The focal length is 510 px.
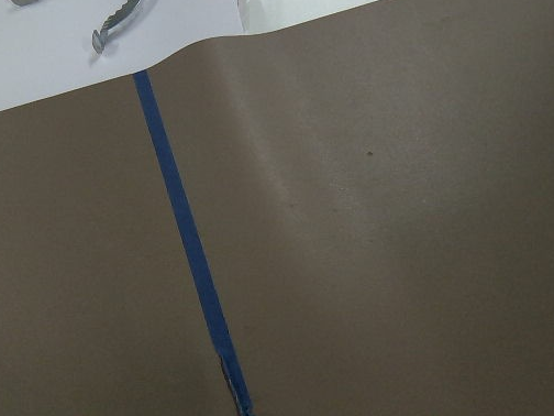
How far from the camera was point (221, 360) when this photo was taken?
26.9cm

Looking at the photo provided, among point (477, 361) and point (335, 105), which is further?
point (335, 105)

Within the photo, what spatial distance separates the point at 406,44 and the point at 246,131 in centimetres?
13.1

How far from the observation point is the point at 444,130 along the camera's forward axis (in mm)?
329

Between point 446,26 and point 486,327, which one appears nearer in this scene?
point 486,327

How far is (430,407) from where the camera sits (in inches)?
10.23

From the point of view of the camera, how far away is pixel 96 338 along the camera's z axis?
0.274 metres

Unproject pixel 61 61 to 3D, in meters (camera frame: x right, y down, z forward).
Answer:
(-0.208, -0.141, 0.478)

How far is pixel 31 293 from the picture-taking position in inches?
11.22

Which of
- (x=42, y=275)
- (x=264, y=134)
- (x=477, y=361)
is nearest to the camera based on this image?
(x=477, y=361)

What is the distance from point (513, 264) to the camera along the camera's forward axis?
0.952 ft

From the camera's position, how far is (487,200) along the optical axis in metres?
0.307

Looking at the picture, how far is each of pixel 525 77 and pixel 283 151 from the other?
6.72 inches

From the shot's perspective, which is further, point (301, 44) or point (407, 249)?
point (301, 44)

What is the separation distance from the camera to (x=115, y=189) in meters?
0.312

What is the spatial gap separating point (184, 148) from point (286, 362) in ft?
0.477

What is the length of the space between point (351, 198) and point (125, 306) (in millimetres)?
144

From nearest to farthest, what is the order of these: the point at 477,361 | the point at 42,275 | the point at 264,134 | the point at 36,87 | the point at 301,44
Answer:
the point at 477,361
the point at 42,275
the point at 264,134
the point at 301,44
the point at 36,87

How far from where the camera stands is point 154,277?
0.288 m

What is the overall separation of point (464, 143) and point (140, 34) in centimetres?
32.4

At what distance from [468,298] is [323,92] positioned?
15.6 cm

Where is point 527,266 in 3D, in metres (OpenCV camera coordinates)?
(0.137, 0.032, 0.289)

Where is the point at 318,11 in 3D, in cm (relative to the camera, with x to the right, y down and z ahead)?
(4.2, -20.1, 51.9)
